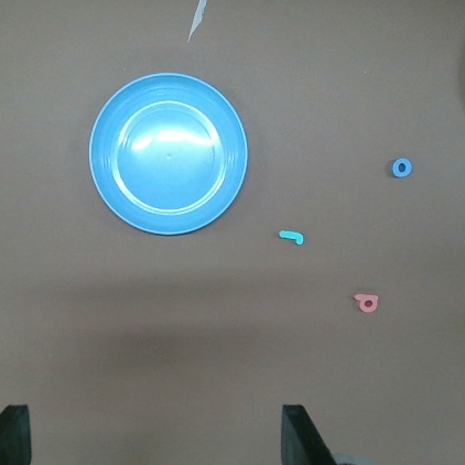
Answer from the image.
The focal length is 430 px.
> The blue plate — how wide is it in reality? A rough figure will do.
197 millimeters
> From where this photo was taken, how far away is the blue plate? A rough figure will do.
549 millimeters
